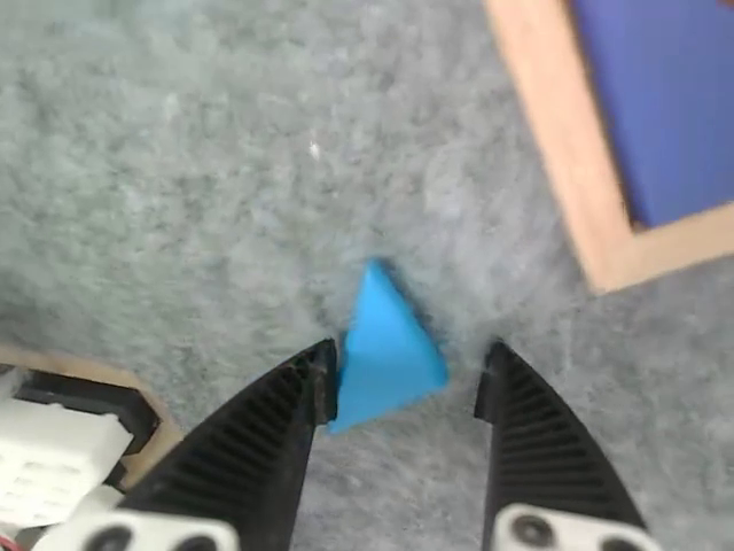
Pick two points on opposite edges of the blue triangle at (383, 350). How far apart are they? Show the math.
True span ≈ 2.3 cm
Endpoints: (341, 344), (444, 360)
Apparent span = √((444 - 341)² + (360 - 344)²) = 104 px
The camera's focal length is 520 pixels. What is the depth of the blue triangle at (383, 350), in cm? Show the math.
Depth = focal length × true span / apparent span = 520 × 2.3 / 104 = 11.5 cm
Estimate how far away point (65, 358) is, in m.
0.131
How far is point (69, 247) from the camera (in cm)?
11.5
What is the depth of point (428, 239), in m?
0.106
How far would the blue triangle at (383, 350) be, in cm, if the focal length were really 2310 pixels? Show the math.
Depth = focal length × true span / apparent span = 2310 × 2.3 / 104 = 51.1 cm
